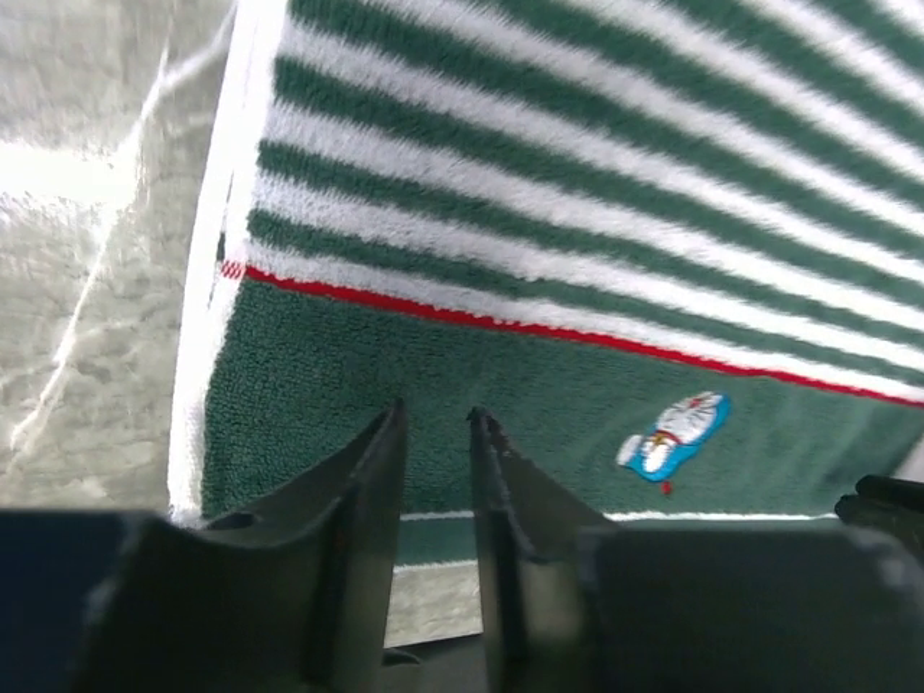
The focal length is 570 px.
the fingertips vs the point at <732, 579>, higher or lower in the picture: higher
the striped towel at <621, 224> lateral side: right
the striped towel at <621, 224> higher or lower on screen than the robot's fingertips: higher
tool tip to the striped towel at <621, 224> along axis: 6 cm
